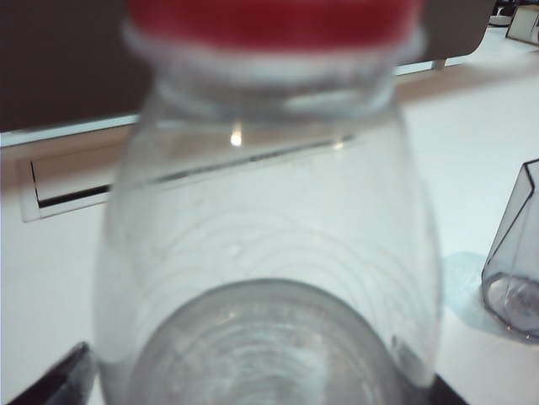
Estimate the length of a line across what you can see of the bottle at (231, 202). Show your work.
Actual size: about 30.0 cm
Edge pixels: (108, 202), (425, 202)
Size in pixels = 425 - 108 = 317 px
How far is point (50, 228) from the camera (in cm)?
32.8
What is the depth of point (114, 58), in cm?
43.3
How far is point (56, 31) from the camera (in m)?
0.388
